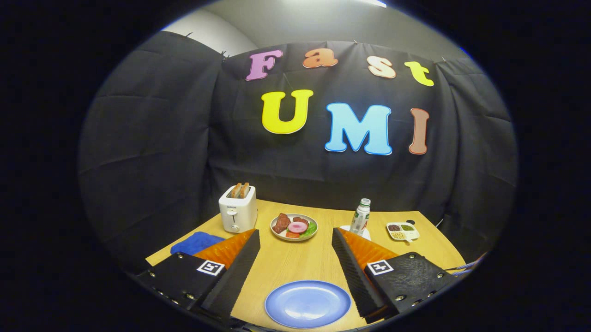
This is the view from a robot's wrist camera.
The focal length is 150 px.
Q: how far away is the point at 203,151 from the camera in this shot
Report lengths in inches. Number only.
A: 35.6
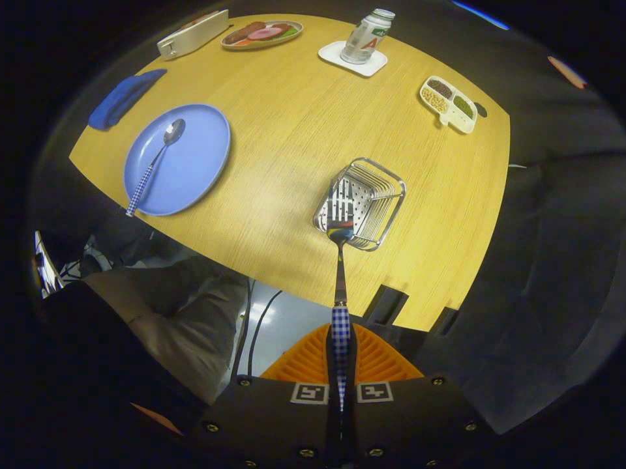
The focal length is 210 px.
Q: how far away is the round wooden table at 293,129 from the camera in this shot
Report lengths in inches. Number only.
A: 11.6
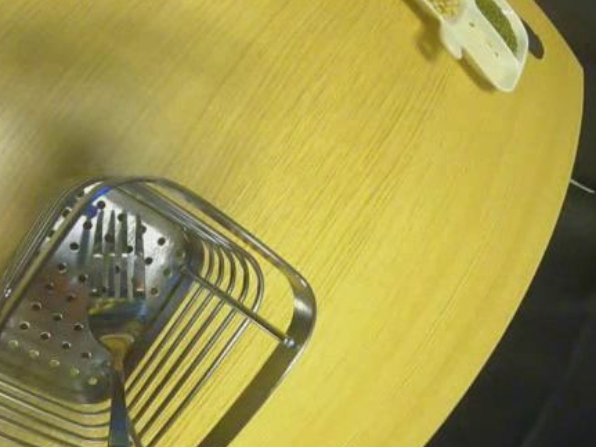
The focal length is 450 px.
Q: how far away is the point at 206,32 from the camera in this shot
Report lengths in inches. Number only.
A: 7.9
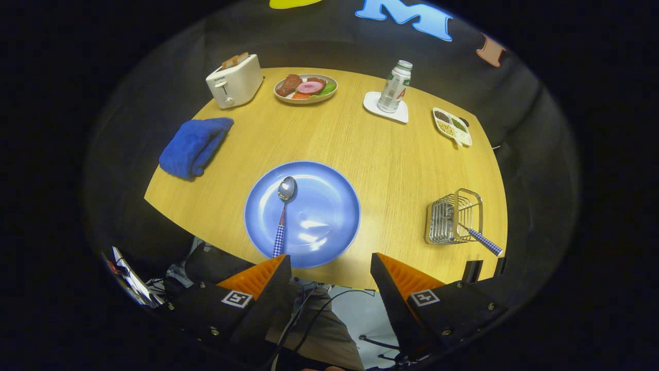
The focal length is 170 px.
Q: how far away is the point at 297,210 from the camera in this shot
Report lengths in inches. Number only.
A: 11.5
